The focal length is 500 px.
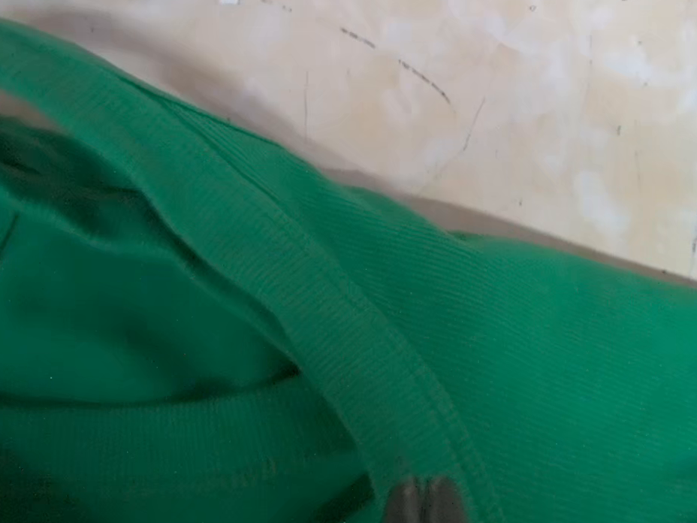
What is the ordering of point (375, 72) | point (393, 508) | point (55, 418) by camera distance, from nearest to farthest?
point (393, 508) → point (55, 418) → point (375, 72)

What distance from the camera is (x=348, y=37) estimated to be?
0.182 meters

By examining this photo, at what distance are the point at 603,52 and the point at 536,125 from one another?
1.67 inches

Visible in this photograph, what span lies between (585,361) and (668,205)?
66mm

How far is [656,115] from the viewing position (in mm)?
177

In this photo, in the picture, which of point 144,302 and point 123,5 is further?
point 123,5

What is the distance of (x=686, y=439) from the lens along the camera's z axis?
15.3 centimetres

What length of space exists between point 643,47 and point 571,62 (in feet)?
0.104

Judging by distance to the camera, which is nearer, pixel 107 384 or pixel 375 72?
pixel 107 384

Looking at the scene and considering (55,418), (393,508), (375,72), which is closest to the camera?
(393,508)

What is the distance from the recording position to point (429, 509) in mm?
85

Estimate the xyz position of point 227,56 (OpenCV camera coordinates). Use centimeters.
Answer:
(-4.1, -6.7, 18.1)

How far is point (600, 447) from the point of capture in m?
0.151

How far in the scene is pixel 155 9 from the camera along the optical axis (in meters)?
0.184

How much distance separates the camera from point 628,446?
5.98 inches

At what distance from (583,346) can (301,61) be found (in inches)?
5.22

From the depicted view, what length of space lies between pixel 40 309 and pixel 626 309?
0.178 metres

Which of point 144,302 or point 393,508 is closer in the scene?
point 393,508

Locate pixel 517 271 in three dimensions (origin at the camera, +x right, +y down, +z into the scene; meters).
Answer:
(0.055, 0.003, 0.157)

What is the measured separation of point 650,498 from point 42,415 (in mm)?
178

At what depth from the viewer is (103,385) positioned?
15.8cm

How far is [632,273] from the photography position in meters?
0.164

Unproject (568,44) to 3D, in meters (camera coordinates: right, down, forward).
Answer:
(0.086, -0.079, 0.182)
